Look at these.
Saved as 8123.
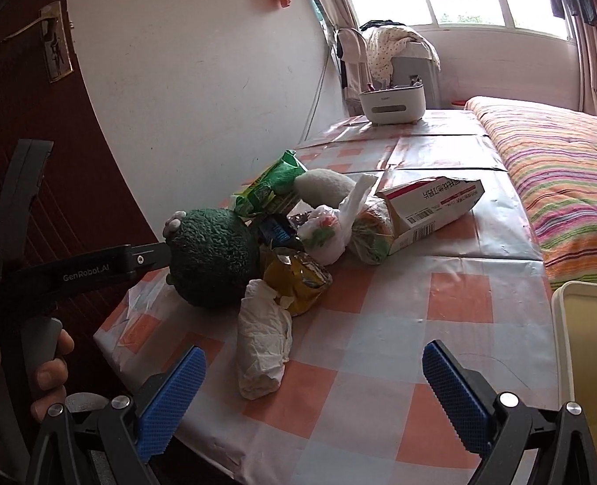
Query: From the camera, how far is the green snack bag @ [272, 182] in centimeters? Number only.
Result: 28.8
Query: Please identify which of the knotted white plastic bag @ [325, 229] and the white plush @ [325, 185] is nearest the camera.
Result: knotted white plastic bag
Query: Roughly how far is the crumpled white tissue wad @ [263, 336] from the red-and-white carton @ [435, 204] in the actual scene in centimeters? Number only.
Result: 23.0
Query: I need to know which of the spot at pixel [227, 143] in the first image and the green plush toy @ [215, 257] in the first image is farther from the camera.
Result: spot at pixel [227, 143] in the first image
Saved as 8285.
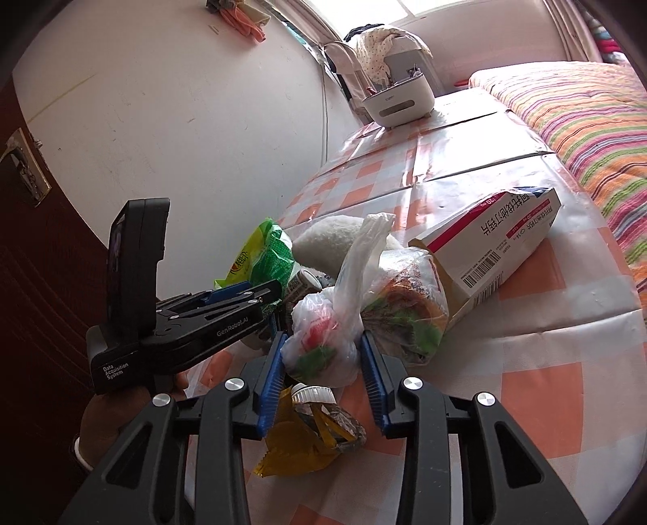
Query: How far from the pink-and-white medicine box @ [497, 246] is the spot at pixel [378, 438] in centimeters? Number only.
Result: 15.6
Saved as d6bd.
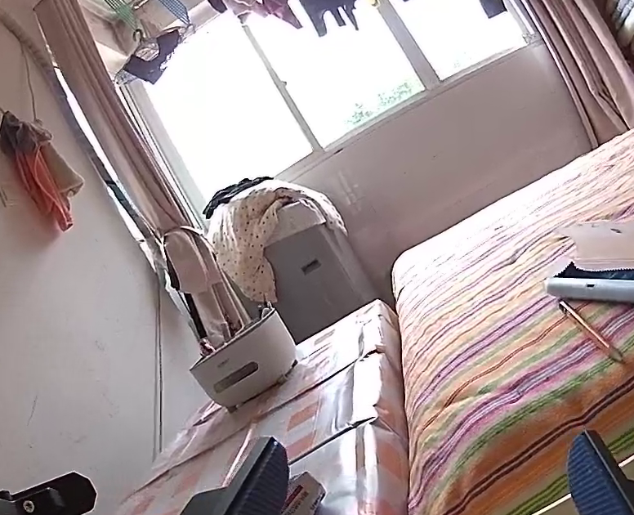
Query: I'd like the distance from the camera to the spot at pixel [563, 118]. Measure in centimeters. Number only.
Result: 262.8
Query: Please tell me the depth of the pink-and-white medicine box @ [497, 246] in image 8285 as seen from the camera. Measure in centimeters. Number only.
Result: 14.8
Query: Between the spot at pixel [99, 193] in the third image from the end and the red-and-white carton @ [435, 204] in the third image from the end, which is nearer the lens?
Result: red-and-white carton @ [435, 204] in the third image from the end
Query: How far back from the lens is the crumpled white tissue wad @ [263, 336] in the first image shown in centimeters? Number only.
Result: 19.0
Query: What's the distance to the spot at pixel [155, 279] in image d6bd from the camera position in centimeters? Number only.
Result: 186.5
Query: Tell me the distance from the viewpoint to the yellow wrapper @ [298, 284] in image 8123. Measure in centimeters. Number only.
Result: 21.9
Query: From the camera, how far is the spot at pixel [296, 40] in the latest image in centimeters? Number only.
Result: 285.4
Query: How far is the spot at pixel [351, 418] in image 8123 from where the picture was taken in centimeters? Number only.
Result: 14.4
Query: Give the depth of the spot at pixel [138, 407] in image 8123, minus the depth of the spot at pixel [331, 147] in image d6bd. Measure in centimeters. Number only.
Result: -279.7
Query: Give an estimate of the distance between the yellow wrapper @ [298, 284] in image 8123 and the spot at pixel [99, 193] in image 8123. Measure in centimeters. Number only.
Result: 38.2
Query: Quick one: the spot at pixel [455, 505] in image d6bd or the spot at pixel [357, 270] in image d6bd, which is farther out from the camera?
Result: spot at pixel [357, 270] in image d6bd
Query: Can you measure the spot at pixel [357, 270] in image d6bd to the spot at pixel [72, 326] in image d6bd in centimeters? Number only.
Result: 150.5
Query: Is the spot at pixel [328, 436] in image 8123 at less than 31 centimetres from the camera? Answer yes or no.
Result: yes
